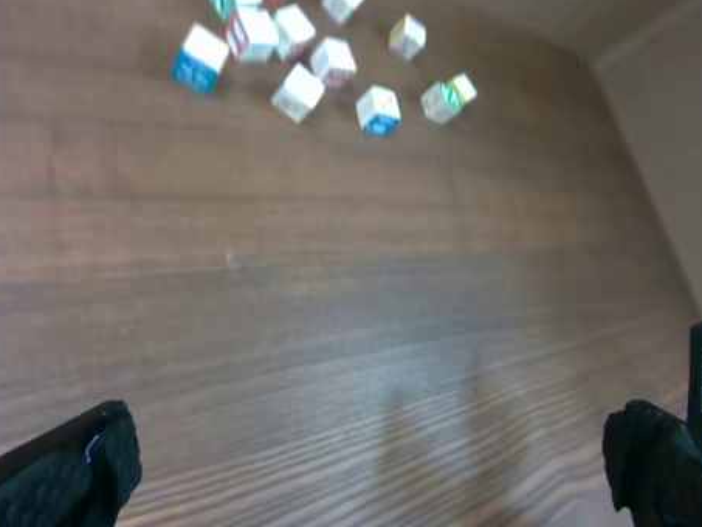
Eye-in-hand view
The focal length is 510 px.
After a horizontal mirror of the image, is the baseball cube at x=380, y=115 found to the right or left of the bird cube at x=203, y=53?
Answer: Left
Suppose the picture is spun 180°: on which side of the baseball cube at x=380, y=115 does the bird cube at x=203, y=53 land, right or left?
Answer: Right
